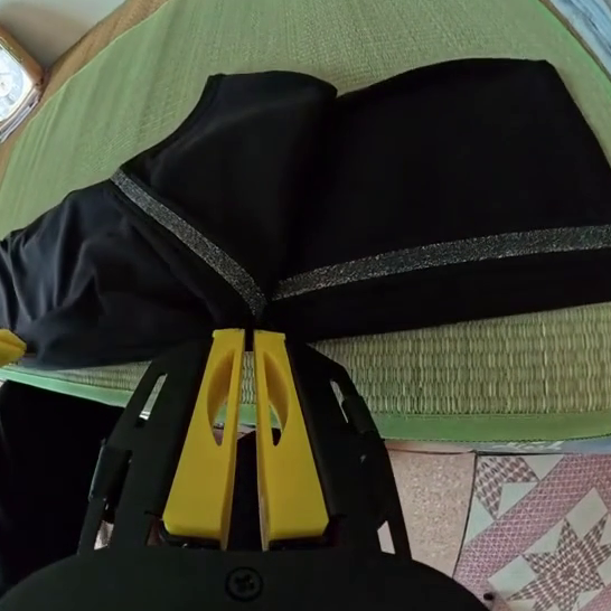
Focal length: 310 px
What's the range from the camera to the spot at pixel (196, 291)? 16.8 cm
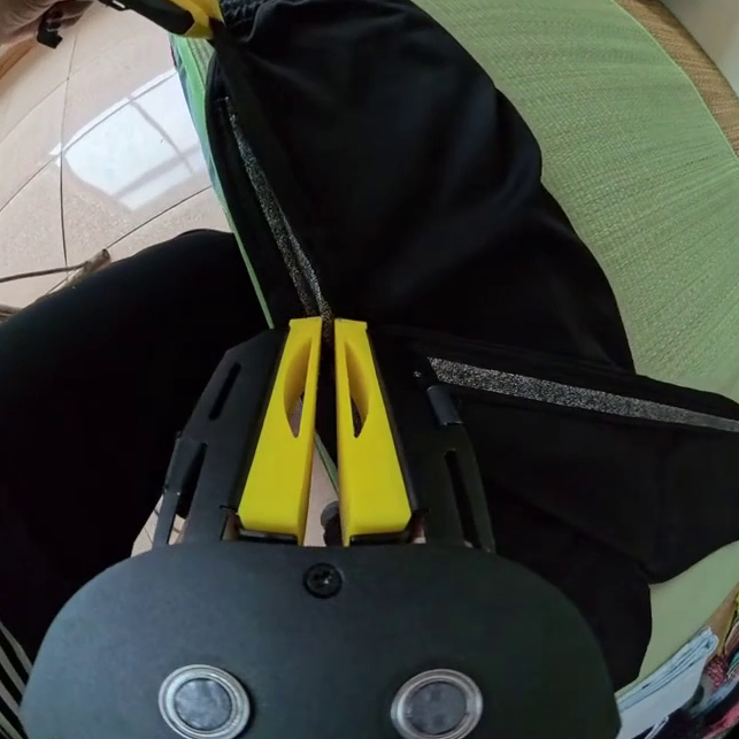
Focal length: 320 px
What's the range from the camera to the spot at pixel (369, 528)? 6.4 cm
